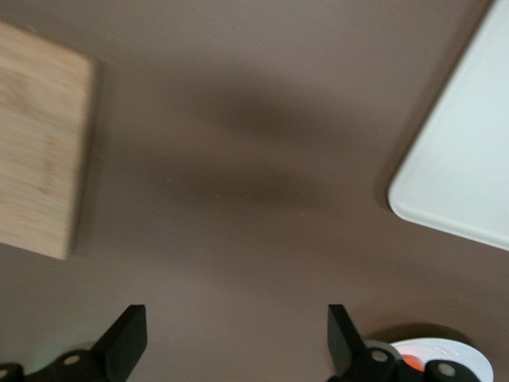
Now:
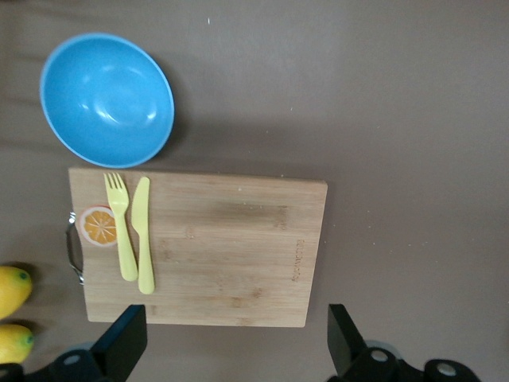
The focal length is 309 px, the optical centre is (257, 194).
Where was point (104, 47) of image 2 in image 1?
out of view
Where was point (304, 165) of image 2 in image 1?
[64, 21]
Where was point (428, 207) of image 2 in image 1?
[246, 149]
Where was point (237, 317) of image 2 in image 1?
out of view
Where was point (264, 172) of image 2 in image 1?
out of view
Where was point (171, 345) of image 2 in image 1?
out of view
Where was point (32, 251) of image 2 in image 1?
out of view
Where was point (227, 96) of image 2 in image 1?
out of view
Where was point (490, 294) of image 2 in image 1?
[312, 288]
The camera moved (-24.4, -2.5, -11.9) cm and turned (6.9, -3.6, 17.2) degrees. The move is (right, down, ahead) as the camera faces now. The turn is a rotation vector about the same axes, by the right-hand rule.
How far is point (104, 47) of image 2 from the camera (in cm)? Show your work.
Same point in image 1: out of view, so can't triangulate
Estimated depth ≈ 31.1 cm
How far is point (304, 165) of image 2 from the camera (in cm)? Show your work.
Same point in image 1: (64, 21)
Lens distortion: small
Without the rotation = (64, 21) rotated by (-6.9, 3.6, -17.2) degrees = (65, 127)
Shift in x = 65 − 304 = -239 px
Pixels from centre = 65 − 257 = -192 px
Depth = (focal length × move right − pixels from centre × move ahead) ÷ shift = (309 × (-24.4) − (-192) × (-11.9)) ÷ (-239) = (-7539.6 − 2284.8) ÷ (-239) = -9824.4 ÷ (-239) = 41.1 cm
